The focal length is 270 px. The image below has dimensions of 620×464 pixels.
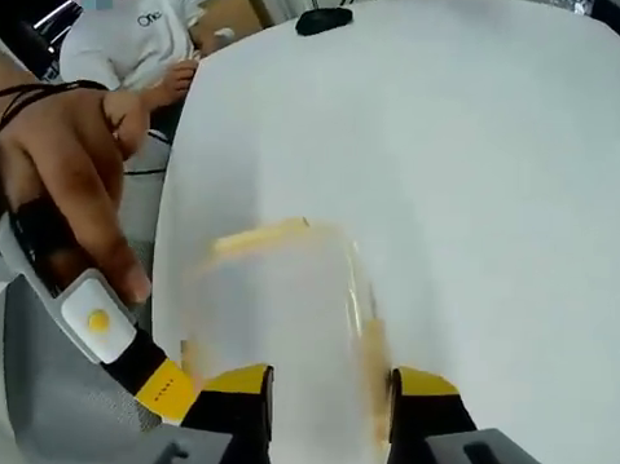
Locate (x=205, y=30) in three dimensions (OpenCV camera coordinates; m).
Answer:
(-0.359, -0.669, 0.674)

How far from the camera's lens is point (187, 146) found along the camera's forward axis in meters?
0.344

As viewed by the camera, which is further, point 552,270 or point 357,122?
point 357,122

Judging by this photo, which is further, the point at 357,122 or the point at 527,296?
the point at 357,122

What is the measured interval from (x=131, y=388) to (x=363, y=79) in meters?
0.354

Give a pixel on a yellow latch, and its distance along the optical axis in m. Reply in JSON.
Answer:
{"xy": [258, 239], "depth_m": 0.244}

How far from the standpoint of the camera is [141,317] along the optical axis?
27.1cm

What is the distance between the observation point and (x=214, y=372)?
8.17 inches

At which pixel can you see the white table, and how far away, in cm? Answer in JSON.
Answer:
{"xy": [493, 164], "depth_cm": 20.3}

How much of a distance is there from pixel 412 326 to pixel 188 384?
0.494ft

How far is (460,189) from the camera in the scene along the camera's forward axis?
0.205 m

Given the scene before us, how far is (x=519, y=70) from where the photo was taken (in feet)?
0.765

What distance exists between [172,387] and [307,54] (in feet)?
1.391

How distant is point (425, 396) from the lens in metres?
0.078

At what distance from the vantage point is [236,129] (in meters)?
0.320

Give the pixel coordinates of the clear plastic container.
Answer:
(286, 332)

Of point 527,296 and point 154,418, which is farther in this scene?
point 154,418

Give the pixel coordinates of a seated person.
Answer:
[131,22]

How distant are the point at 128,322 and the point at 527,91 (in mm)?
412

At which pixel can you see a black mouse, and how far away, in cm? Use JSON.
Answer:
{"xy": [322, 20], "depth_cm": 36.0}

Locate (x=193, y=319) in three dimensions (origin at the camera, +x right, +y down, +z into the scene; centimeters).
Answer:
(-11.2, 8.3, 23.5)

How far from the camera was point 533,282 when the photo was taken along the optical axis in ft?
0.514
